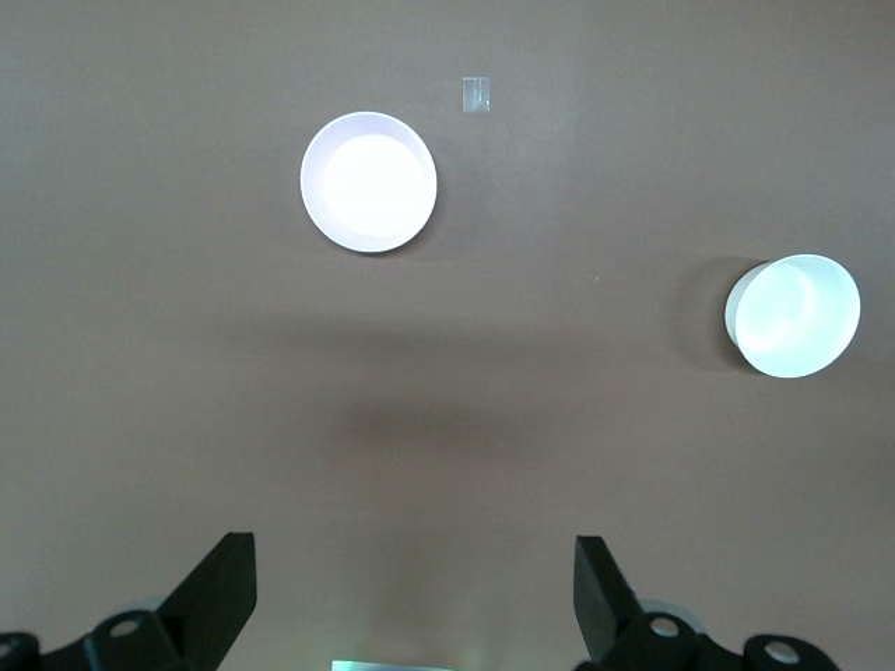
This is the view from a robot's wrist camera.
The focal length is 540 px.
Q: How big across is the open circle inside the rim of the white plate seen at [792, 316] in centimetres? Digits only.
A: 11.5
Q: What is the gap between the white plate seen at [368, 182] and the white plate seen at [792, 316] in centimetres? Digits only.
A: 29.9
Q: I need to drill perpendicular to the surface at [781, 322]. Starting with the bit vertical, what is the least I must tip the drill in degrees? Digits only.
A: 2
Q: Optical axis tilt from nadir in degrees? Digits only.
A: 13
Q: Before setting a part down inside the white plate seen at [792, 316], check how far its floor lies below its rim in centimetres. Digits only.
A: 2.7
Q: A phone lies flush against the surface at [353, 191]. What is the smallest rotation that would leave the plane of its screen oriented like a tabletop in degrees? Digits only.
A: 2
